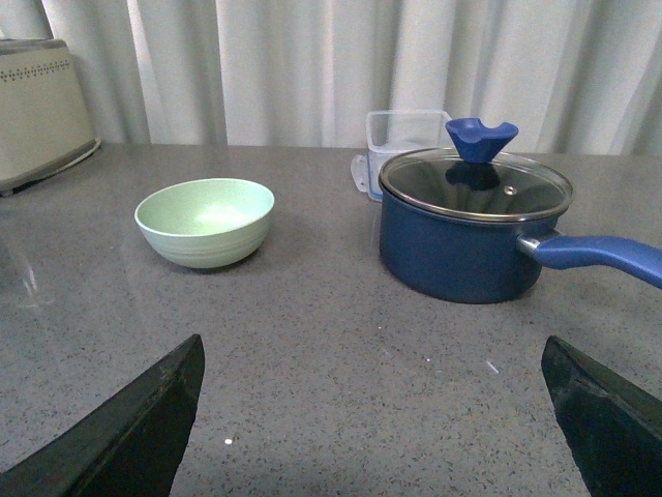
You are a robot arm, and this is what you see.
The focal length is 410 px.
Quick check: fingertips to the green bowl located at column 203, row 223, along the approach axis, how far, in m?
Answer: about 0.340 m
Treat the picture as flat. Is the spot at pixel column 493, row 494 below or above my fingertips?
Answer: below
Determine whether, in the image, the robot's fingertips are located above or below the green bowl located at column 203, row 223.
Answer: below
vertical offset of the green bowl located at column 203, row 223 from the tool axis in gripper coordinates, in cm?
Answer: down: 13.2 cm
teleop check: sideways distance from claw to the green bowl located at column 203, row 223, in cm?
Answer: left: 15.3 cm
